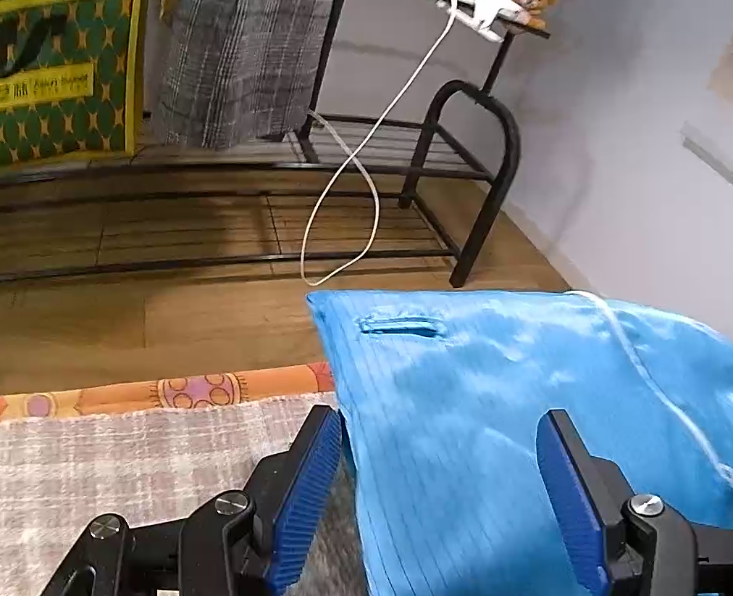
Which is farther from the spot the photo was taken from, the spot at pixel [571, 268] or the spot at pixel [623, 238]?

The spot at pixel [571, 268] is further away.

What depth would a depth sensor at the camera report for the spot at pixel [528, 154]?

It's about 1260 mm away.

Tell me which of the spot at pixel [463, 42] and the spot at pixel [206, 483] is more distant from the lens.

The spot at pixel [463, 42] sits farther back.

